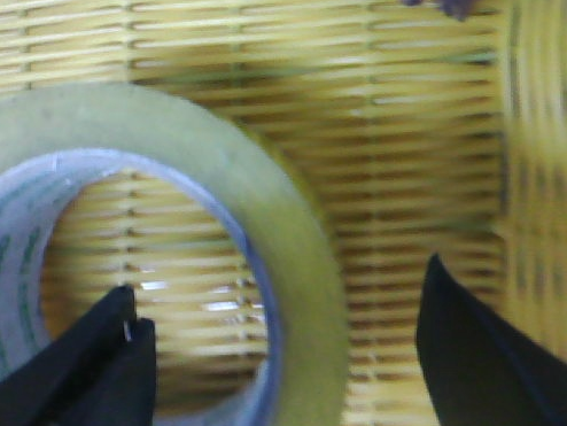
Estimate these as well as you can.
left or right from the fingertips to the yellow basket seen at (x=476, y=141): right
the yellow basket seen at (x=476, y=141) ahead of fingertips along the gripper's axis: 5.5 cm
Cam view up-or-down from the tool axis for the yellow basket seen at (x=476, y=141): up
